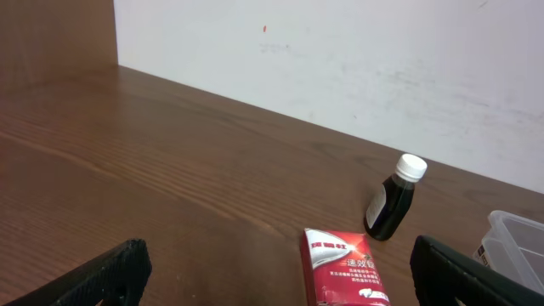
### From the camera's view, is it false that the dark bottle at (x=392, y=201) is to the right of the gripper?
no

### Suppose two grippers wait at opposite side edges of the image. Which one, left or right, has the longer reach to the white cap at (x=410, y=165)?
left

